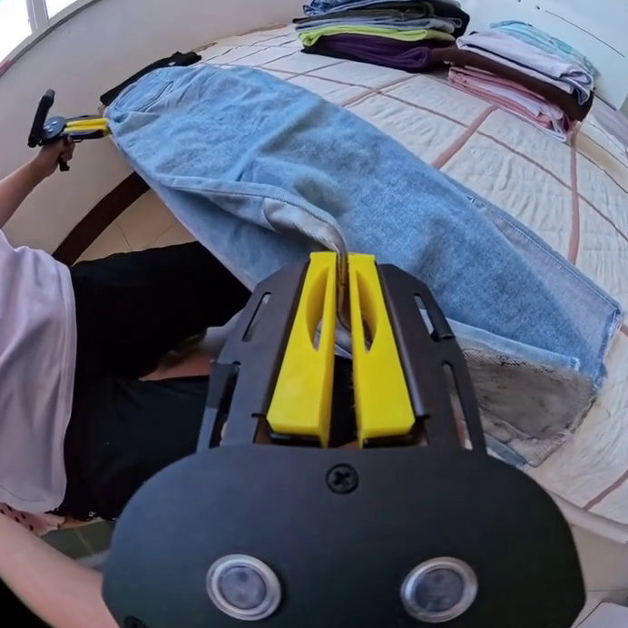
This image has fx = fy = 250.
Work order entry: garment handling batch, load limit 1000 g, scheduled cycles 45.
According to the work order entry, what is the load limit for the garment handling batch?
The load limit for the garment handling batch is 1000 g.
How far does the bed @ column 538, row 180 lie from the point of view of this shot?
0.242 m
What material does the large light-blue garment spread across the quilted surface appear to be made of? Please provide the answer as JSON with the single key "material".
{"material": "denim"}
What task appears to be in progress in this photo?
A person appears to be folding clothes using hand-held grippers.
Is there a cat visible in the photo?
No, there is no cat visible in the photo.
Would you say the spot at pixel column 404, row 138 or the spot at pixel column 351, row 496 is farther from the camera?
the spot at pixel column 404, row 138
